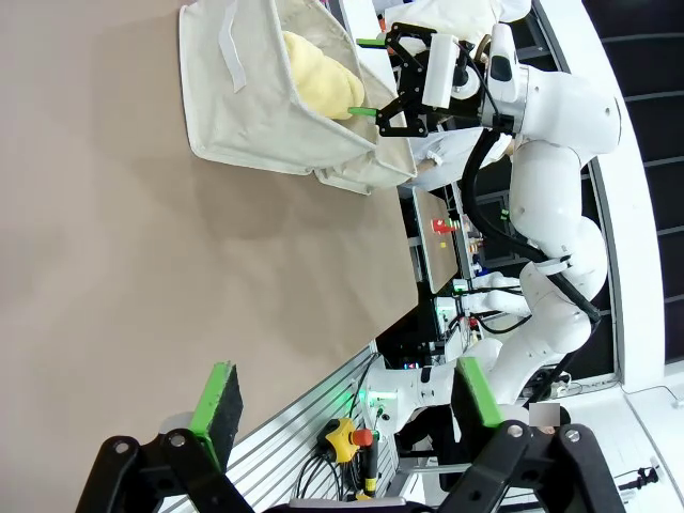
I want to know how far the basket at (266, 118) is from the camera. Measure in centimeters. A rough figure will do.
36 cm, roughly.
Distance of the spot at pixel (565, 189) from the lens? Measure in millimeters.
Somewhere near 408 mm.
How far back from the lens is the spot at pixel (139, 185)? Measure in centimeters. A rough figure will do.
Close to 32 cm.
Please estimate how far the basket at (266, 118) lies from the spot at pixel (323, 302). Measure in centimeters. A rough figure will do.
My estimate is 33 cm.
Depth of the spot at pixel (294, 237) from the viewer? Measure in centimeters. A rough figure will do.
It's roughly 57 cm from the lens.
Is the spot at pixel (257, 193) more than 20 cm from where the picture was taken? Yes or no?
yes
